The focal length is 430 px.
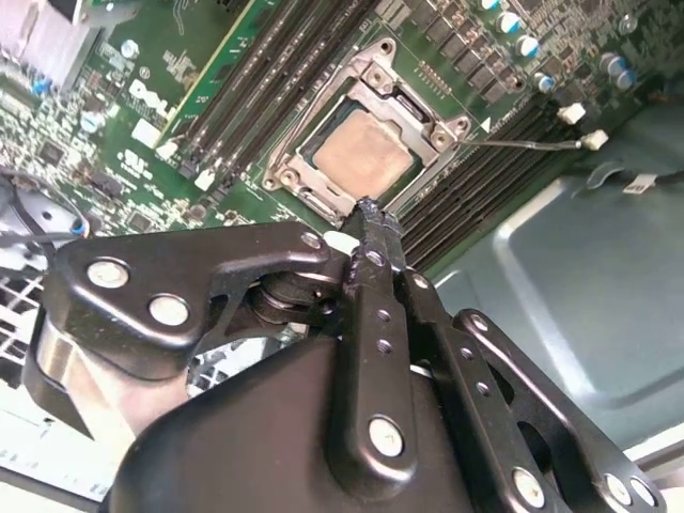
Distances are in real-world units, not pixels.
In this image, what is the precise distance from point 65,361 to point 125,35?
0.624 feet

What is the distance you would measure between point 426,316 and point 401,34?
0.151 metres

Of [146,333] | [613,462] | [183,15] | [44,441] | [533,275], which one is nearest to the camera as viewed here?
[146,333]

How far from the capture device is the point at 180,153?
0.229m

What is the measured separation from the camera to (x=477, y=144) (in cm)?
22.7

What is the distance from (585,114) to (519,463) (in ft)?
0.624

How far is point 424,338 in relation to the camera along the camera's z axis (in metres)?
0.099

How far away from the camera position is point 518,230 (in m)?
0.246

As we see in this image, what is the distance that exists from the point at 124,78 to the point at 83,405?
0.196 meters

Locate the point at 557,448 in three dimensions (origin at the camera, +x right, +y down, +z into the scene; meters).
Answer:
(0.047, 0.042, 0.091)

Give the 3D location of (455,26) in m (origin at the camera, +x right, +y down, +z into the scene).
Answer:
(0.054, -0.106, 0.195)

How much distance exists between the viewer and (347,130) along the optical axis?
21.6 cm

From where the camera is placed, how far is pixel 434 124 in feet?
0.716

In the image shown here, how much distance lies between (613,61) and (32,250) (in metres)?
0.360

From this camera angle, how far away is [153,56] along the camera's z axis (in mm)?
205

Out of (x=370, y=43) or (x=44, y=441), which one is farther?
(x=44, y=441)

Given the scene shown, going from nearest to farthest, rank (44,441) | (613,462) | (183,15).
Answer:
(613,462)
(183,15)
(44,441)

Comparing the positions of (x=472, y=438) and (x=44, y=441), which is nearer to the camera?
(x=472, y=438)

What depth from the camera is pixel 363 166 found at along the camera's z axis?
22.6cm

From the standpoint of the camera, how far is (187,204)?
0.820ft

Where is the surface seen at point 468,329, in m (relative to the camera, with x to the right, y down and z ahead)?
(0.034, 0.020, 0.112)

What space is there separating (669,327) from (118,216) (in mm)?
278

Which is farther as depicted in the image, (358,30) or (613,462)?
(358,30)
